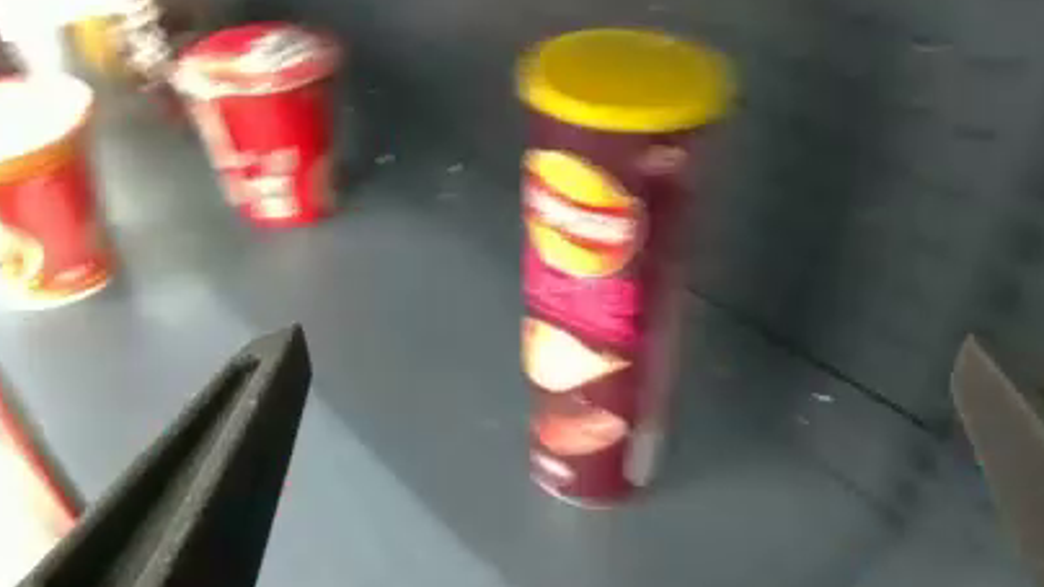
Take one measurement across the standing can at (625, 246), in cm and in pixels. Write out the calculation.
Actual size ≈ 22.0 cm
Edge pixels: (625, 29), (625, 497)
Apparent size = 497 − 29 = 468 px
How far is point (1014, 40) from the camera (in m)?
0.300
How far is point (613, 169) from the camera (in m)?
0.310
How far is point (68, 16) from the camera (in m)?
0.744
